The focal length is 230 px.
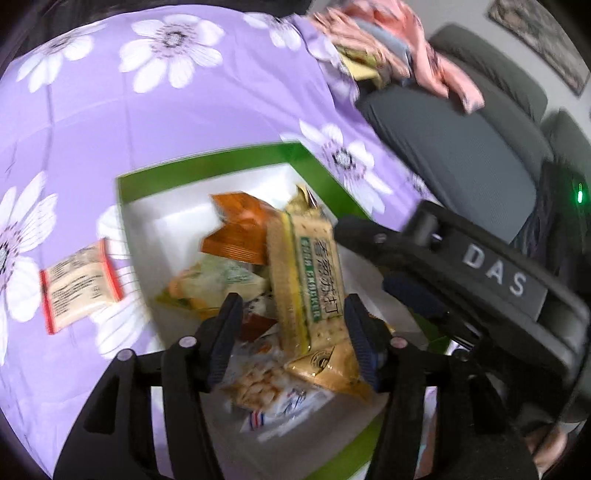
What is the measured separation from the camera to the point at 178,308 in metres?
0.157

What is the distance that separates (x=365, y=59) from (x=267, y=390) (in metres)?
0.699

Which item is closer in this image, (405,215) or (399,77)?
(405,215)

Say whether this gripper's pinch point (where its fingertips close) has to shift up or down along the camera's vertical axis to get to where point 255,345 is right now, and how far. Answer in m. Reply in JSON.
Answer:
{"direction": "down", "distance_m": 0.033}

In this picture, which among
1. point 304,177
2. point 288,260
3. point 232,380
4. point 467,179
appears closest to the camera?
point 232,380

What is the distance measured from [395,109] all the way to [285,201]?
1.834 ft

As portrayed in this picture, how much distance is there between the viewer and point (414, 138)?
1.785ft

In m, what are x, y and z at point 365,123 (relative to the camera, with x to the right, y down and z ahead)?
(0.201, -0.345, 0.573)

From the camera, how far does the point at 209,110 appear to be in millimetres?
331

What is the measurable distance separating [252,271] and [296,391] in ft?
0.306

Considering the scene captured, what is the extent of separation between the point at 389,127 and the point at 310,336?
2.156 ft

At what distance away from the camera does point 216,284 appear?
151 mm

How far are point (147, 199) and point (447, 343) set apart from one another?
30.3cm

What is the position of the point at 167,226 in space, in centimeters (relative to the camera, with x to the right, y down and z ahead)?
(-12.7, -1.6, 19.9)

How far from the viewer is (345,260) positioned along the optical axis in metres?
0.250

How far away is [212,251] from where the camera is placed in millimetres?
160

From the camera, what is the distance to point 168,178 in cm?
16.9

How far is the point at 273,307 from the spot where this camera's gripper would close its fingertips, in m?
0.035

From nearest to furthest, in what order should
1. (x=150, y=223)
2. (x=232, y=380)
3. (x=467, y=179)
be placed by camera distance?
(x=232, y=380) → (x=150, y=223) → (x=467, y=179)

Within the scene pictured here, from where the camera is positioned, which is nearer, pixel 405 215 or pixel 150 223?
pixel 150 223

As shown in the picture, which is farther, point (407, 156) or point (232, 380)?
point (407, 156)

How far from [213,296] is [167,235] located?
9.4 centimetres

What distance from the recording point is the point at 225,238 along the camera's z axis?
0.532 feet

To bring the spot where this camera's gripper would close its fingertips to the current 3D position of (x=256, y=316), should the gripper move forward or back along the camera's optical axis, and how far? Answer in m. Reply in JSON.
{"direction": "forward", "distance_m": 0.021}

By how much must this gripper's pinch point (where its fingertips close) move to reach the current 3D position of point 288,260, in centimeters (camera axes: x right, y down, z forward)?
(-0.5, -2.2, 2.1)

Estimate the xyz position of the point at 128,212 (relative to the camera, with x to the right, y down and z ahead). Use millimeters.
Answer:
(-153, -27, 165)

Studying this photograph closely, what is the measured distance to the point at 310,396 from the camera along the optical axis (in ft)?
0.452
